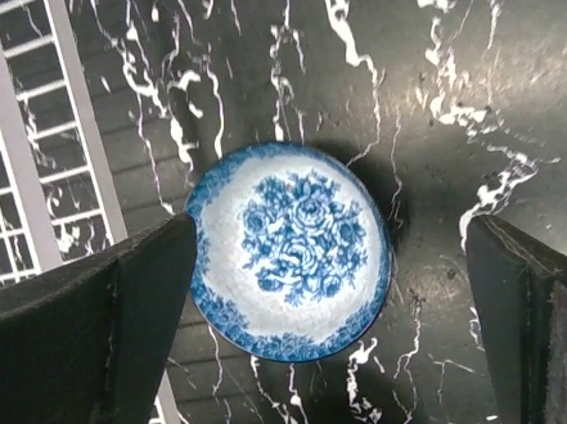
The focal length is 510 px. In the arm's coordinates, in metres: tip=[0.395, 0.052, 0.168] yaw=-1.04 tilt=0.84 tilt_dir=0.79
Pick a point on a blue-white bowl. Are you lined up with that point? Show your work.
Blue-white bowl: pixel (293, 267)
Where the gripper would land, going straight down: (408, 177)
Error right in the image ≈ -0.067 m
Error up in the image ≈ -0.057 m
Image right, in the arm's axes = (cos(yaw), sin(yaw)) = (cos(-1.04), sin(-1.04)) = (0.506, -0.862)
Image up, in the arm's axes = (-sin(yaw), cos(yaw)) = (0.862, 0.506)
Move = error right × image right + error up × image up = -0.067 × (0.506, -0.862) + (-0.057) × (0.862, 0.506) = (-0.083, 0.029) m
New position = tip + move = (0.395, 0.052) + (-0.083, 0.029) = (0.312, 0.081) m
Distance to move = √((-0.083)² + 0.029²) = 0.088 m
Lined up (within 0.02 m)? 0.088 ≥ 0.02, so no
